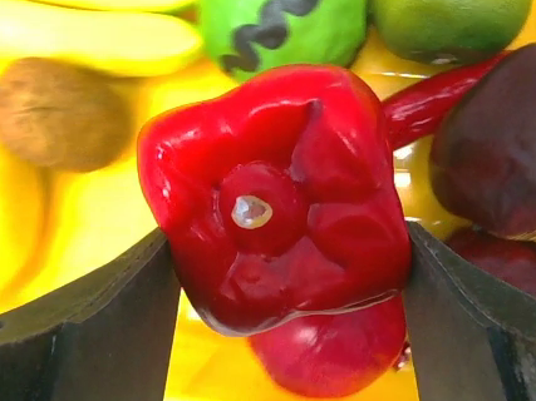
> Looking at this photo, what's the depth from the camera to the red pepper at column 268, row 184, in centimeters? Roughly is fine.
12
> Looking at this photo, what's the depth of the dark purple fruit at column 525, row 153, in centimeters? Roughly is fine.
18
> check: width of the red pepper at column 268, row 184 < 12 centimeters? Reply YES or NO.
YES
